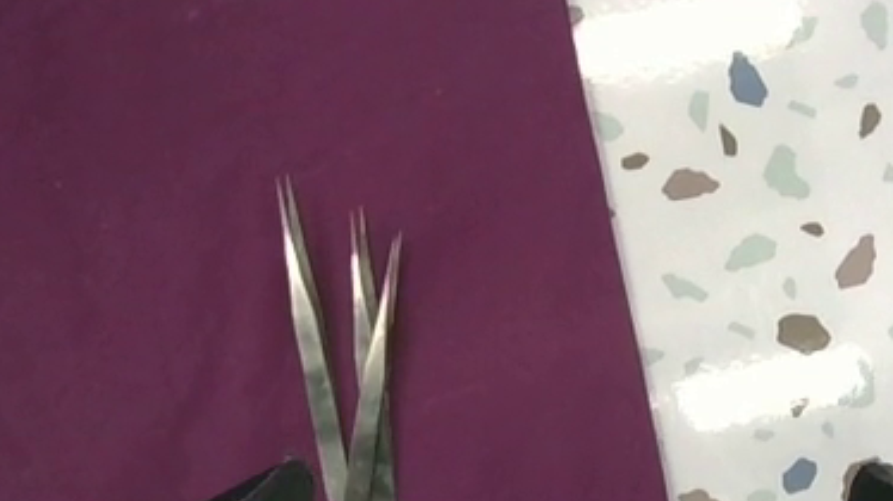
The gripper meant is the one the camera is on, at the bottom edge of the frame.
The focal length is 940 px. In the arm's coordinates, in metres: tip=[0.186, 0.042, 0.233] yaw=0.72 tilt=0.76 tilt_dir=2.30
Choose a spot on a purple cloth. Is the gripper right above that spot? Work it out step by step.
Purple cloth: at (101, 13)
Going straight down, the gripper lands at: (593, 356)
Gap right in the picture ≈ -0.182 m
Gap up in the picture ≈ 0.128 m
Picture right, in the arm's axes = (cos(yaw), sin(yaw)) = (cos(0.72), sin(0.72)) = (0.752, 0.659)
Picture up, in the arm's axes = (-sin(yaw), cos(yaw)) = (-0.659, 0.752)
Move = gap right * picture right + gap up * picture up = -0.182 * (0.752, 0.659) + 0.128 * (-0.659, 0.752) = (-0.221, -0.024) m
Goal = tip + move = (0.186, 0.042) + (-0.221, -0.024) = (-0.035, 0.018) m
Distance to move = sqrt((-0.221)^2 + (-0.024)^2) = 0.222 m
Lined up (within 0.02 m)? 0.222 >= 0.02, so no
